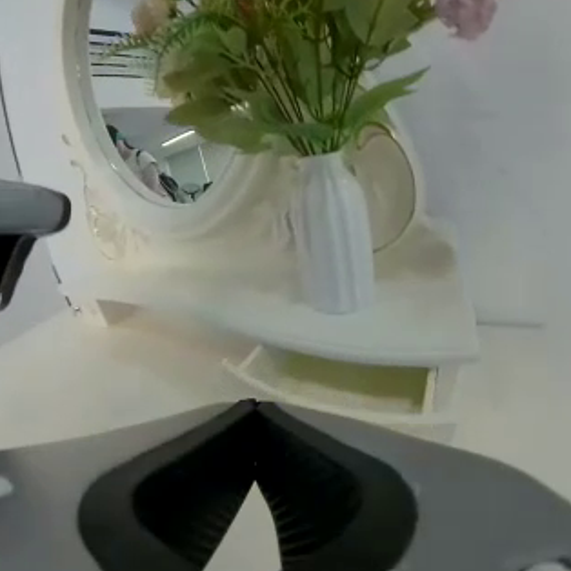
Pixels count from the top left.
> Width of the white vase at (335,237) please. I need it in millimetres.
56
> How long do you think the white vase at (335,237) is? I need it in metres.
0.123
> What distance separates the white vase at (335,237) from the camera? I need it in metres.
0.194
